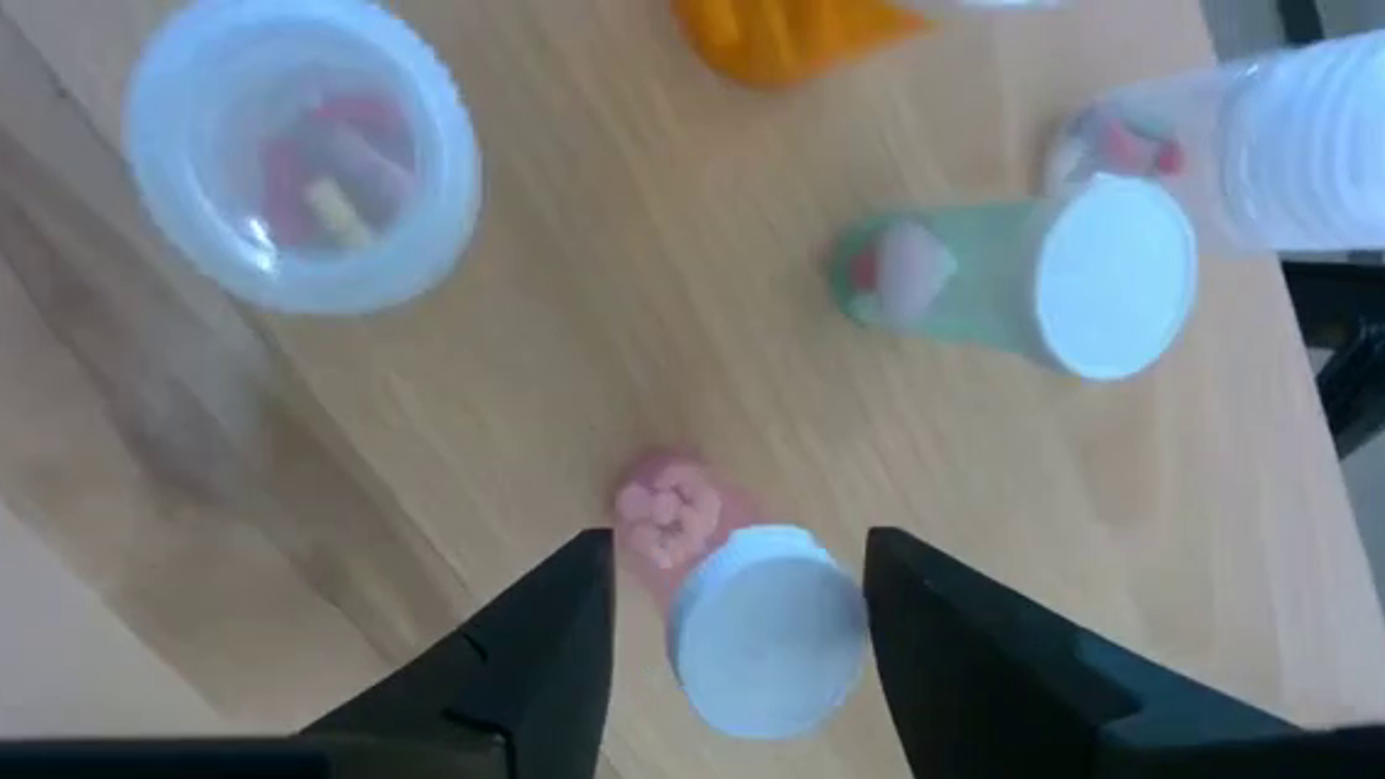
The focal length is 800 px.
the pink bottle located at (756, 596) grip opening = 2.2 cm
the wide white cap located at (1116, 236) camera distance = 10.1 cm
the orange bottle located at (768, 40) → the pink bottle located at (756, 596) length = 9.5 cm
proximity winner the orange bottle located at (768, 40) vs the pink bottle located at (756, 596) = The pink bottle
